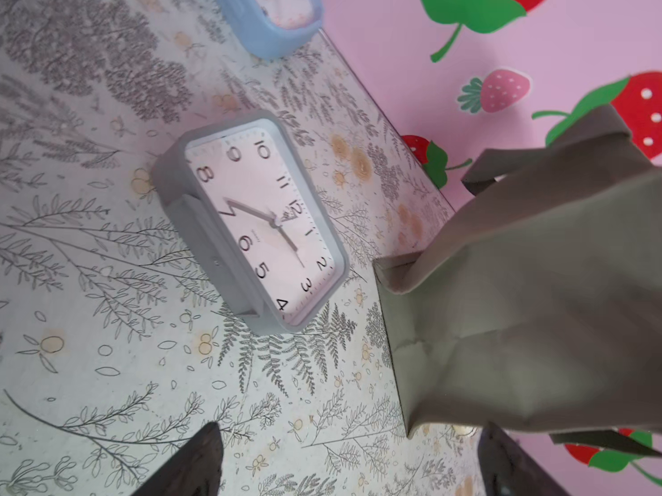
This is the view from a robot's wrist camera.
Taking the alarm clock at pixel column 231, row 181 as zero, is the gripper's sideways error toward the camera's right or left?
Right
Suppose the bag at pixel column 545, row 330 and a cup placed at the exact middle of the image trade positions. Which way does the cup travel, left or right?
Right
